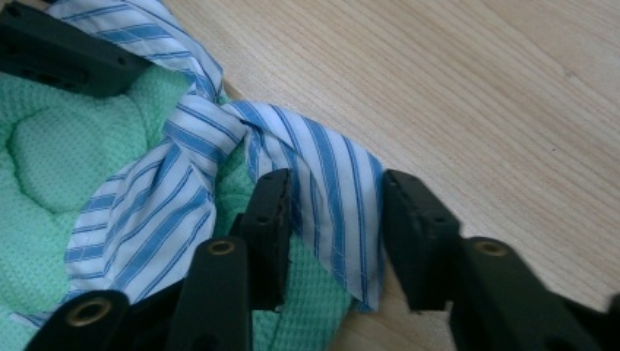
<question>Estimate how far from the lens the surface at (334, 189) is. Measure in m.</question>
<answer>0.084</answer>
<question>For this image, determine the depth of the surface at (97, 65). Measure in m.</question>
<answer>0.105</answer>
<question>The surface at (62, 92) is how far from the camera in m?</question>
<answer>0.122</answer>
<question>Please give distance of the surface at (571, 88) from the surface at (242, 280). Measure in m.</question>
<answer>0.126</answer>
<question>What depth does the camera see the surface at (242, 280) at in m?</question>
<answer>0.056</answer>
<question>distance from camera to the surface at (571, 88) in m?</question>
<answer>0.110</answer>
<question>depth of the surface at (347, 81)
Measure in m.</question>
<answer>0.118</answer>
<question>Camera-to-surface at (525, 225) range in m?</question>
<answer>0.105</answer>
